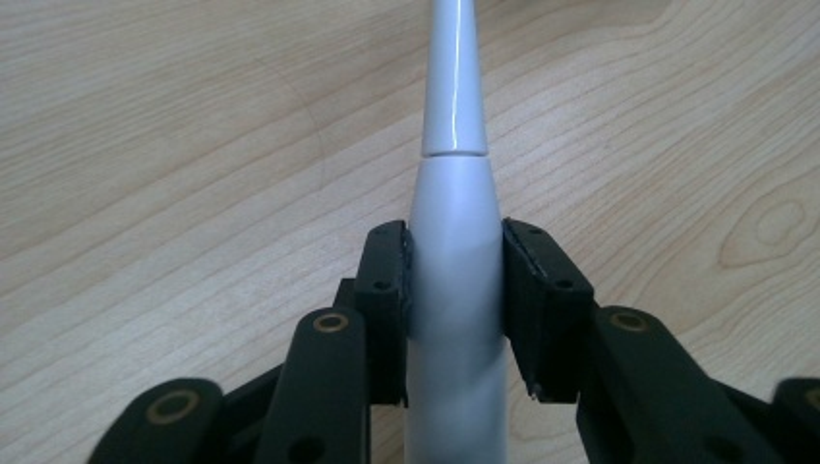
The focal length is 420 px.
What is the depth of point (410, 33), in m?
0.162
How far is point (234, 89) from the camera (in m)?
0.150
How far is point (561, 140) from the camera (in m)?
0.158
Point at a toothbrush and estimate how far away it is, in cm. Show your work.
Location: (457, 370)
Endpoints: (412, 232), (499, 232)
Apparent size = 499 - 412 = 87 px
Actual size ≈ 2.0 cm
Distance from the camera = focal length × actual size / apparent size = 420 × 2.0 / 87 = 9.7 cm
